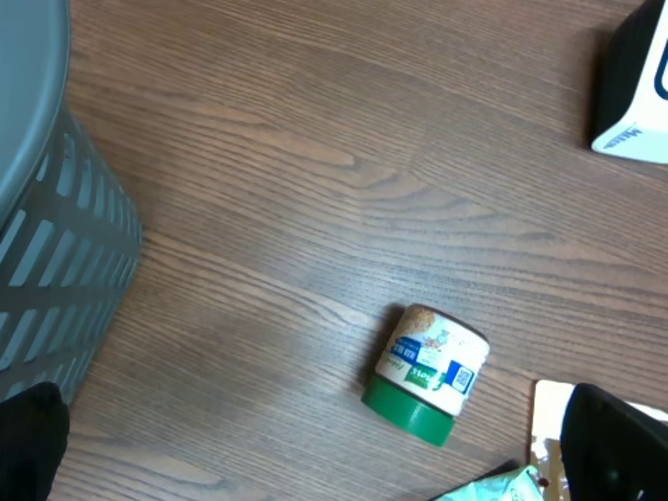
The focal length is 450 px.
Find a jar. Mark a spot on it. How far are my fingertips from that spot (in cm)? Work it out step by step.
Where the fingertips would meet: pixel (289, 411), depth ≈ 9.5 cm
Jar: pixel (420, 384), depth ≈ 30.6 cm
Ahead = object depth − fingertip depth = 30.6 − 9.5 = 21.1 cm
Right of the fingertips ≈ 8.7 cm
Down from the fingertips ≈ 5.6 cm
Distance = √(ahead² + right² + down²) = √(21.1² + 8.7² + 5.6²) = 23.5 cm
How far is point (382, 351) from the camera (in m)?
0.371
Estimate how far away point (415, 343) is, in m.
0.315
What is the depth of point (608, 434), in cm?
7.4
